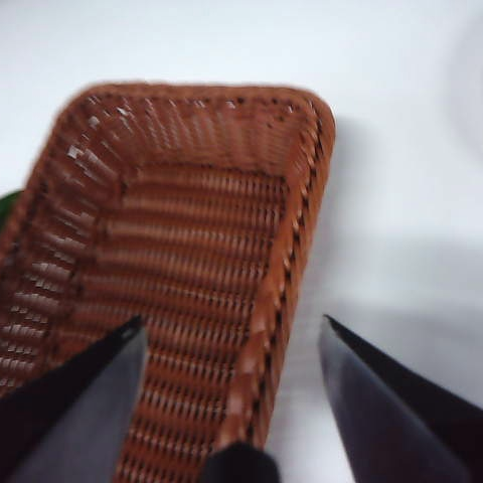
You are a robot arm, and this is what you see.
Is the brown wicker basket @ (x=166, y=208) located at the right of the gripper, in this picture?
Nope
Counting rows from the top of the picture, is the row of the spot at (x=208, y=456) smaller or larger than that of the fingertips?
Larger
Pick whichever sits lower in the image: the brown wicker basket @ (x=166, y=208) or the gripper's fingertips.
The gripper's fingertips
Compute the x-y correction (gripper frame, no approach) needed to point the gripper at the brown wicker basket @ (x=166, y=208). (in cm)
Left: 5.0 cm / down: 2.7 cm
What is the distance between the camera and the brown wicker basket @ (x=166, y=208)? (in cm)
33.2 cm
